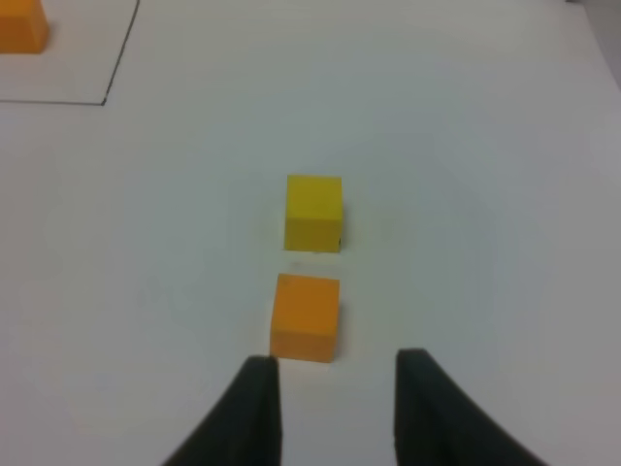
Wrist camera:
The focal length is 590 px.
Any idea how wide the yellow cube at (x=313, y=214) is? around 4.0 cm
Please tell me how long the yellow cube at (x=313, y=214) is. around 5.6 cm
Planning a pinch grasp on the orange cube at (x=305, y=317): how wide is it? around 4.0 cm
